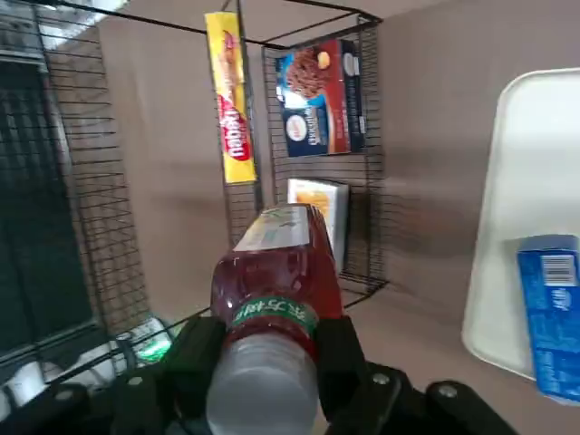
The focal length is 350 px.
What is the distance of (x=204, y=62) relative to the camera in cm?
75.6

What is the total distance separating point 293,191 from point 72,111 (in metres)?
1.134

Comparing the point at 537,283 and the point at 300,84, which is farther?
the point at 300,84

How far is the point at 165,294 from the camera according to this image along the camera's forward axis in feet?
3.695

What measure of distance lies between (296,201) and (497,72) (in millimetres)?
333

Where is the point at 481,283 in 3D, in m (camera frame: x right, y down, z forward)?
(0.259, 0.085, 0.477)

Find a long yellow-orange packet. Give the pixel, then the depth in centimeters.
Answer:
(227, 100), 40.9 centimeters

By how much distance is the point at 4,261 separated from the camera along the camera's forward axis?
144.8cm

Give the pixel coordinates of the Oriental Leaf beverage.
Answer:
(276, 276)

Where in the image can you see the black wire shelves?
[317, 167]

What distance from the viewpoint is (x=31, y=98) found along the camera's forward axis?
4.631ft

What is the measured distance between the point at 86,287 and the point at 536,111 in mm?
1865

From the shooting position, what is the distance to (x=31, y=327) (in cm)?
155.9

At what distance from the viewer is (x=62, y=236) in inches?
62.37

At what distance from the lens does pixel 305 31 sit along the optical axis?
56.6 centimetres

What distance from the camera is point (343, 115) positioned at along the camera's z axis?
1.609ft

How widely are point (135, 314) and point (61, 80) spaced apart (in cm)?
92.5

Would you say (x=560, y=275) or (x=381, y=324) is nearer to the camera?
(x=560, y=275)

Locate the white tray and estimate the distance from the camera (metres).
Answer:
[517,163], 0.420 metres

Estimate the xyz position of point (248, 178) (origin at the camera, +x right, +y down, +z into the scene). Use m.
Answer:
(-0.055, -0.054, 0.439)

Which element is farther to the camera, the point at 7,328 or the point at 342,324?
the point at 7,328
